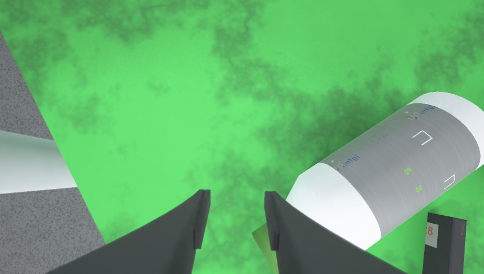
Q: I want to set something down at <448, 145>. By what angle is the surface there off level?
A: 4°.
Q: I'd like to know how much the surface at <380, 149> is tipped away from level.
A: 42°.
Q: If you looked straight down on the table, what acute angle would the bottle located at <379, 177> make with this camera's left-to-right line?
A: 32°.
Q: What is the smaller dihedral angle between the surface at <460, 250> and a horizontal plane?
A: 0°.
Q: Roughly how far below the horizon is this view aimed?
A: 81°.
